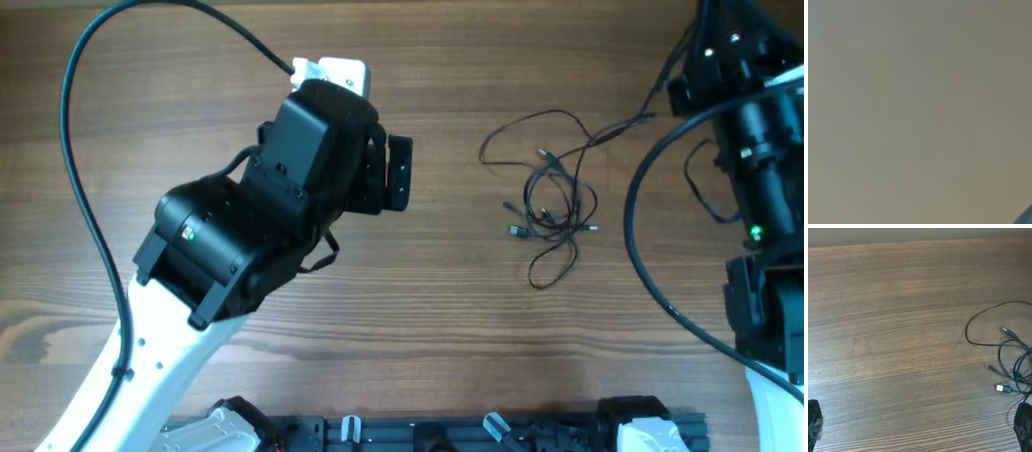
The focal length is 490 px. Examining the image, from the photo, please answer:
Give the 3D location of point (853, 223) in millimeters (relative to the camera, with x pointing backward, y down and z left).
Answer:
(-668, 151, 87)

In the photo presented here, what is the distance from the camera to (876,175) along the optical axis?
0.632 meters

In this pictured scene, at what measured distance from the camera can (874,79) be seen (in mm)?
592

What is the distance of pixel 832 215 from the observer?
0.677 metres

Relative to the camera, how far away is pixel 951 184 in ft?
1.962

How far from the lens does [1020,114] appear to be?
0.540 metres

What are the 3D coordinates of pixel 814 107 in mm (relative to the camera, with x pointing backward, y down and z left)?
(-634, -5, 129)

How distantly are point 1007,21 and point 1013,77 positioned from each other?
0.060 m

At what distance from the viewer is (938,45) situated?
55.1 centimetres

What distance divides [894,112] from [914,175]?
0.084 m

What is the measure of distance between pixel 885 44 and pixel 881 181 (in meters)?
0.176

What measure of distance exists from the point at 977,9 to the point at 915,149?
18.5cm

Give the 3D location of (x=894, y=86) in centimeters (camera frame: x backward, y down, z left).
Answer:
(-58.5, -2.9, 2.8)

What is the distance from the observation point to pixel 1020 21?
50.9 centimetres

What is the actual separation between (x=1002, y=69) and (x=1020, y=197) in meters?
0.156

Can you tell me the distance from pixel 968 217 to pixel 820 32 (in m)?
0.285

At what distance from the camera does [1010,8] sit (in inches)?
20.05

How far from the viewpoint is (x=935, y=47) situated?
553mm
